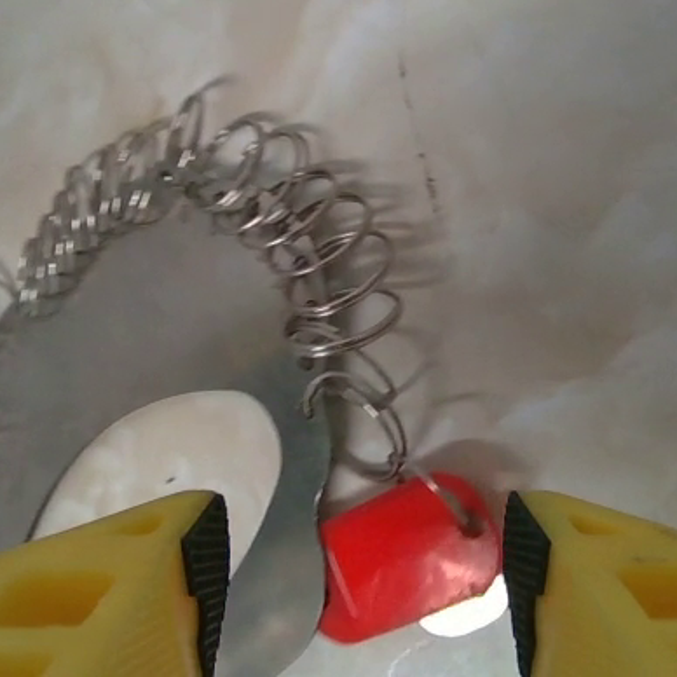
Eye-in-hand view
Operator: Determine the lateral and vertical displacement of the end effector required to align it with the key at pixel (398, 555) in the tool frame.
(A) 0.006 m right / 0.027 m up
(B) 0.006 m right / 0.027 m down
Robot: B
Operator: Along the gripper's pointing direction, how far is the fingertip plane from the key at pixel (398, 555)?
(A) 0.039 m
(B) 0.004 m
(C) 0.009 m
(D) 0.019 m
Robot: D
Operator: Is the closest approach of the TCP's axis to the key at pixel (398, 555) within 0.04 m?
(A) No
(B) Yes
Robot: B
